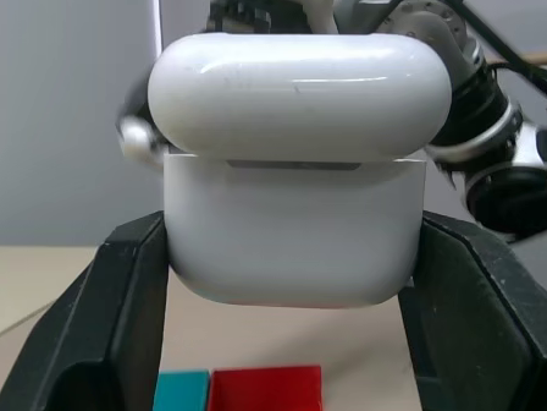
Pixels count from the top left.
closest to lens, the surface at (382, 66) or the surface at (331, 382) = surface at (382, 66)
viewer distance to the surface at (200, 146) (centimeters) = 8
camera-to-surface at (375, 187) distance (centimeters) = 9
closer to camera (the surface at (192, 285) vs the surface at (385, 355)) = surface at (192, 285)
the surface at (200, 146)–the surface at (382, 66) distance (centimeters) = 3
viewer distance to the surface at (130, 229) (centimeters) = 9
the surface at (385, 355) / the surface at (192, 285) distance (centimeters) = 33
